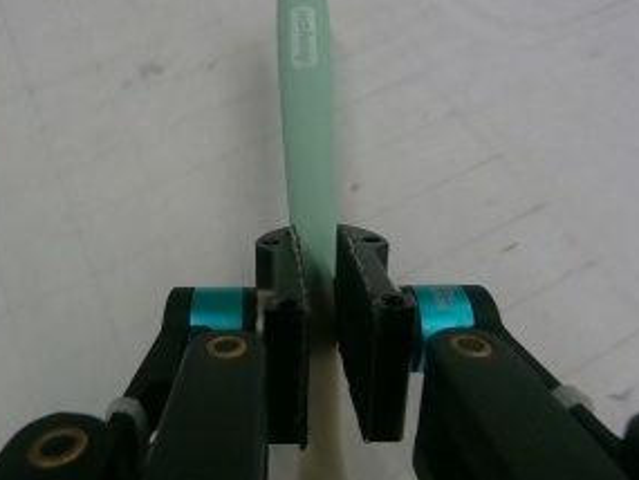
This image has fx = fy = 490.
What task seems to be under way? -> The gripper seems to be grasping or holding a long, thin object.
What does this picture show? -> It shows a black robotic gripper with its fingers on either side of a long, pale green and cream object above a whitish surface.
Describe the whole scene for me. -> A black two-fingered gripper with teal metallic parts reaches into view from the bottom. Between its fingers is a long, thin pale green item with a small white label or logo near its far end, turning cream towards the near end. The surface beneath is whitish, with faint lines and a few dark marks.
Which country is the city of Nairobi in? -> Nairobi is in Kenya.
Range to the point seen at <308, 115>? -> approximately 11.9 centimeters
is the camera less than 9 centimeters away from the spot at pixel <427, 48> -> no
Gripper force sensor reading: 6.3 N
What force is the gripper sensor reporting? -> 6.3 N
